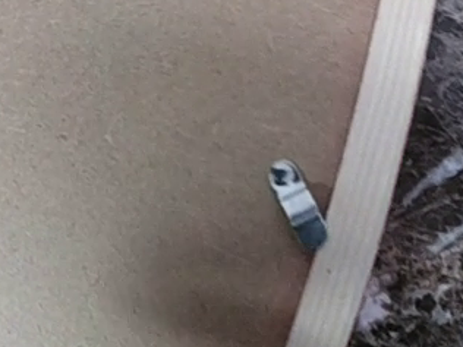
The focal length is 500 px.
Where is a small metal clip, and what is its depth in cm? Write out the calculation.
Pixel: (286, 177)
Edge pixels: (277, 161), (319, 246)
Size in pixels = √((319 - 277)² + (246 - 161)²) = 95 px
Real size ≈ 2.6 cm
Distance from the camera = focal length × real size / size in pixels = 500 × 2.6 / 95 = 13.7 cm
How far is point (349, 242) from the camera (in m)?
0.132
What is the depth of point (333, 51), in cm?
14.2
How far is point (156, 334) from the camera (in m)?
0.136
